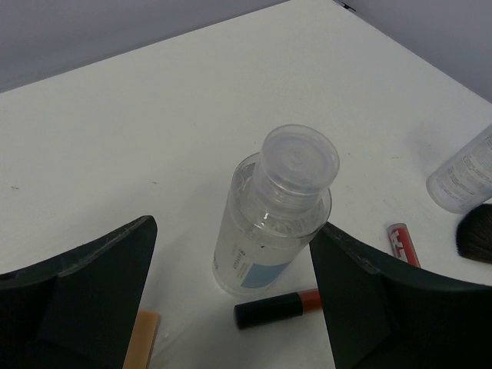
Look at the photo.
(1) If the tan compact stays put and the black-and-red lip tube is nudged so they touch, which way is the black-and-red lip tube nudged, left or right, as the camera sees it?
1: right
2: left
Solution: 2
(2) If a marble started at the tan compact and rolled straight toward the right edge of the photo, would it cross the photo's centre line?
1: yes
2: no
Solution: 1
